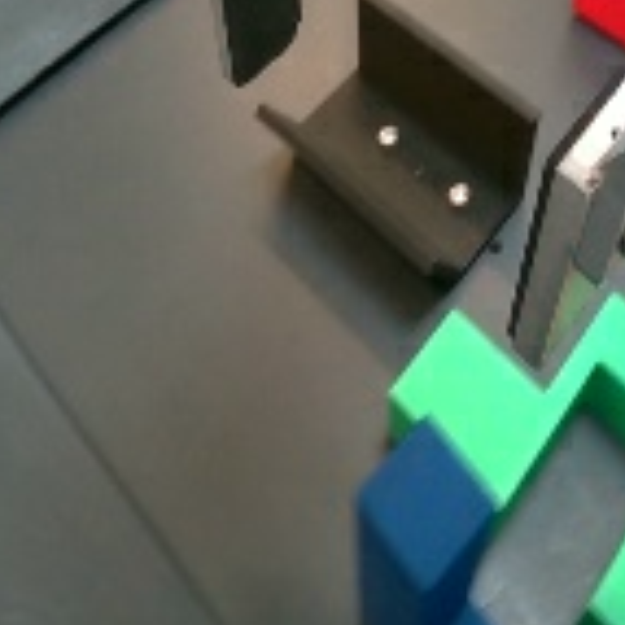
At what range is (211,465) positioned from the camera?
1.043ft

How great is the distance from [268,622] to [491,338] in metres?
0.15

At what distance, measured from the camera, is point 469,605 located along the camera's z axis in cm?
24.5

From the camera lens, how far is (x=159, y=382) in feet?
1.11

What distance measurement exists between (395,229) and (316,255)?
0.06 meters

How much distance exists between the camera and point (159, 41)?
45.1 cm

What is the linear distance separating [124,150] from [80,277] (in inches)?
2.80

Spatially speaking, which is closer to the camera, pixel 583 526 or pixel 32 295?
pixel 583 526

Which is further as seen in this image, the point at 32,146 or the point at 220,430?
the point at 32,146

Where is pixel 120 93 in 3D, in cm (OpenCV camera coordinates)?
(-12.0, -10.3, 43.2)

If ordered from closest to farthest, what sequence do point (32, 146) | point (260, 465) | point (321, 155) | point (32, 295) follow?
point (260, 465)
point (321, 155)
point (32, 295)
point (32, 146)

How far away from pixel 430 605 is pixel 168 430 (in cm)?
16.5

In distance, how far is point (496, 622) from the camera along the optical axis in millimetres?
276

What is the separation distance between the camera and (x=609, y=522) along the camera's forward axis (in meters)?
0.29

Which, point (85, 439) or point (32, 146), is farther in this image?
point (32, 146)

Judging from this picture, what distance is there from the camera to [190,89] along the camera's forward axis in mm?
429

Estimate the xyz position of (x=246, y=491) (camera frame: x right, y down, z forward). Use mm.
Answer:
(-29, 61, 311)

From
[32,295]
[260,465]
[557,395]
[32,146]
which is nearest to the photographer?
[557,395]

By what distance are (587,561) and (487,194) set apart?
153mm

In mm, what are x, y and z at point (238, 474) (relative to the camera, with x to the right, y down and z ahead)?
(-34, 56, 314)

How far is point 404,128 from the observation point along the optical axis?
390 millimetres

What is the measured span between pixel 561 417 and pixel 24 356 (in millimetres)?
253

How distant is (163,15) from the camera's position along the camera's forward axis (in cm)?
46.2
